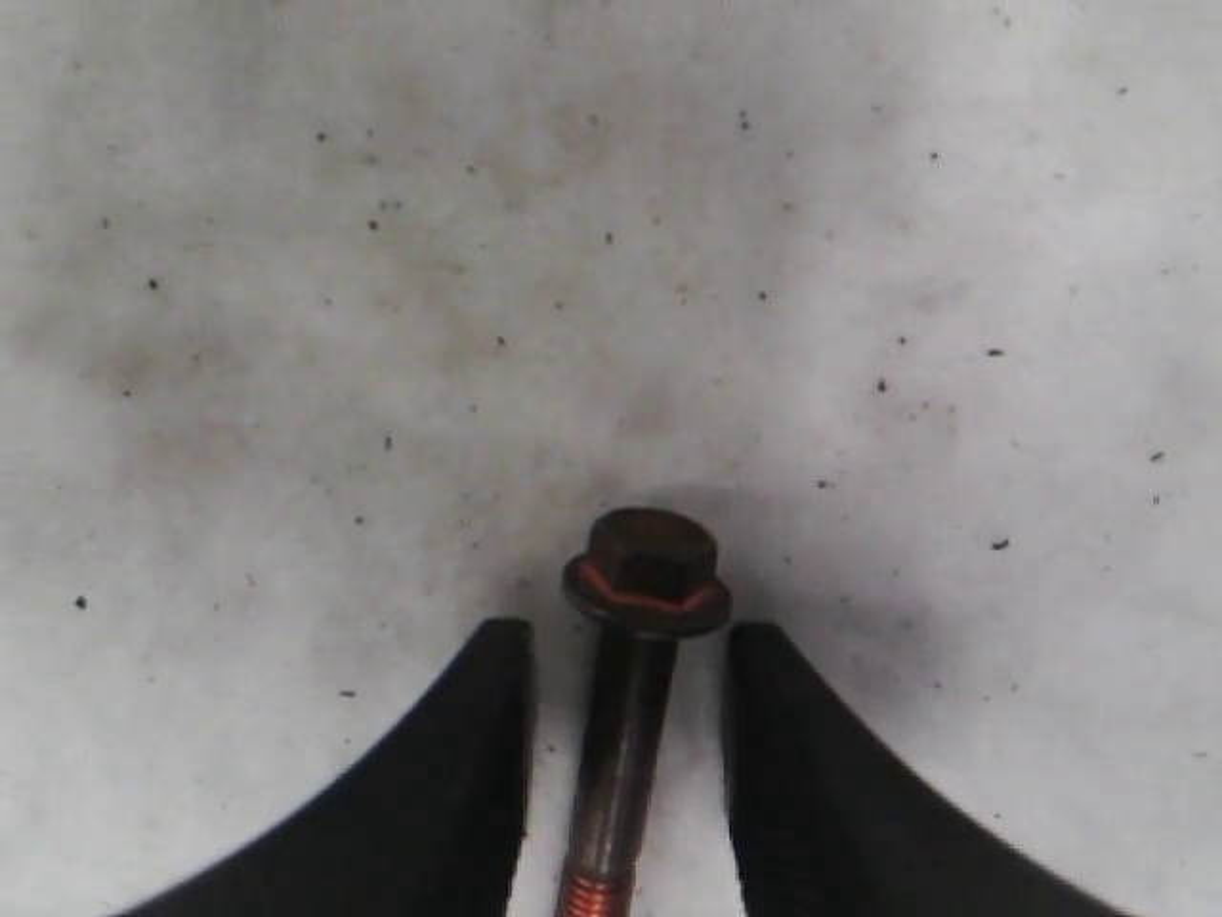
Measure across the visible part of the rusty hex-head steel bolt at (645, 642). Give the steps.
True size: about 4.5 cm
Endpoints: (641, 849), (649, 509)
Size in pixels = sqrt((649 - 641)^2 + (849 - 509)^2) = 340 px
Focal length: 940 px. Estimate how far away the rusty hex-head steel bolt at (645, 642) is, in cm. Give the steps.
Depth = focal length * true size / size in pixels = 940 * 4.5 / 340 = 12.4 cm
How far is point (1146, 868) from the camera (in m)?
0.130
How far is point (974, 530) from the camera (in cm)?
12.2
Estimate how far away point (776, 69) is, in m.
0.112
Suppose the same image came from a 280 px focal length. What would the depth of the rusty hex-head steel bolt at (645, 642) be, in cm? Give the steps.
Depth = focal length * true size / size in pixels = 280 * 4.5 / 340 = 3.7 cm
